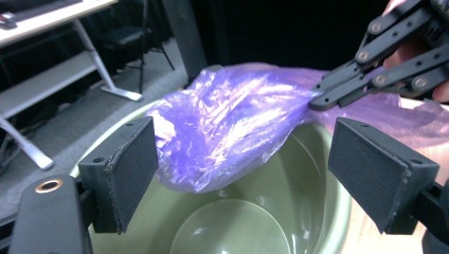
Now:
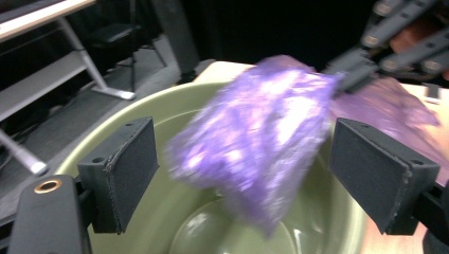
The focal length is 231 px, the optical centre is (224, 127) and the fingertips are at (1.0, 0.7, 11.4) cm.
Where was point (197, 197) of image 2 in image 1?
[197, 197]
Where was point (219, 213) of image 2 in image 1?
[219, 213]
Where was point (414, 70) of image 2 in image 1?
[405, 86]
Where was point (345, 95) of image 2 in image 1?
[336, 106]
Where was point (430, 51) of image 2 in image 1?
[418, 69]
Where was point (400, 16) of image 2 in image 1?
[389, 35]
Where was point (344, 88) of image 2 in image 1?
[335, 99]
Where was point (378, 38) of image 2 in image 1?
[368, 55]
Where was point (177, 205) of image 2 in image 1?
[179, 204]
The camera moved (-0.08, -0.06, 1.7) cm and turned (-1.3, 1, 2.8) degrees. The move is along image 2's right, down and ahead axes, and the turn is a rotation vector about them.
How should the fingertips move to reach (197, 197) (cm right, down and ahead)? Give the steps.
Match in image 1: (197, 197)
Lens distortion: small
Corrected for the turn = (197, 197) rotated by (1.3, -1, -2.8) degrees = (196, 193)
Disparity in y = 193 - 197 = -4 px, too small to triangulate
Estimated depth: about 33.9 cm
Right of the camera = (x - centre x) * depth / focal length = (197 - 224) * 33.9 / 231 = -4.0 cm
Down from the camera = (y - centre y) * depth / focal length = (197 - 127) * 33.9 / 231 = 10.3 cm
Offset = (right, down, depth) - fingertips = (-4.0, 10.3, 33.9) - (1.0, 0.7, 11.4) = (-5.0, 9.6, 22.5) cm
Between the fingers? no
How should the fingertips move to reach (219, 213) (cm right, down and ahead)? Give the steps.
Match in image 1: (219, 213)
Lens distortion: small
Corrected for the turn = (219, 213) rotated by (1.3, -1, -2.8) degrees = (219, 207)
Disparity in y = 207 - 213 = -6 px, too small to triangulate
Estimated depth: about 34.0 cm
Right of the camera = (x - centre x) * depth / focal length = (219 - 224) * 34.0 / 231 = -0.7 cm
Down from the camera = (y - centre y) * depth / focal length = (213 - 127) * 34.0 / 231 = 12.7 cm
Offset = (right, down, depth) - fingertips = (-0.7, 12.7, 34.0) - (1.0, 0.7, 11.4) = (-1.7, 12.0, 22.6) cm
Between the fingers? no
